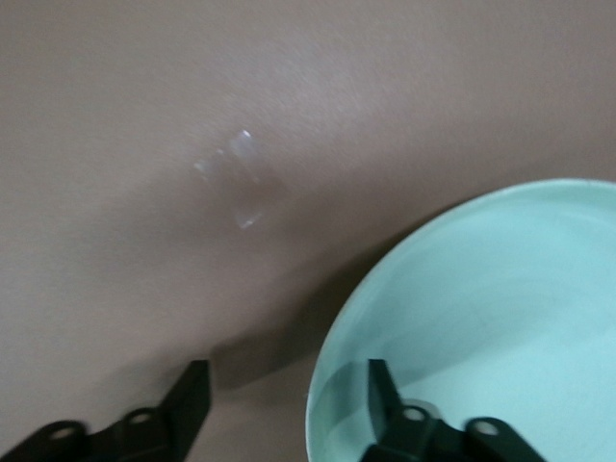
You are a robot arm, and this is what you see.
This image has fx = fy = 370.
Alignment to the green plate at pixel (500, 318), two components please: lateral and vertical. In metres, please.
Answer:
0.084 m to the right, then 0.032 m up
